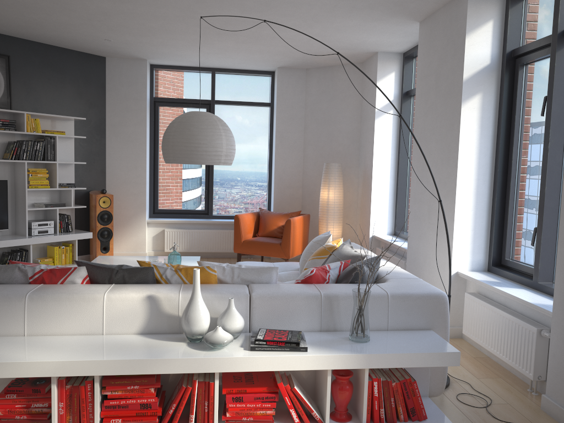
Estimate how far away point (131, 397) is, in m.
2.572
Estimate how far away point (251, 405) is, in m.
2.661
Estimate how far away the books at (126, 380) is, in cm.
258.1
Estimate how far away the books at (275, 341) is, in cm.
267.3
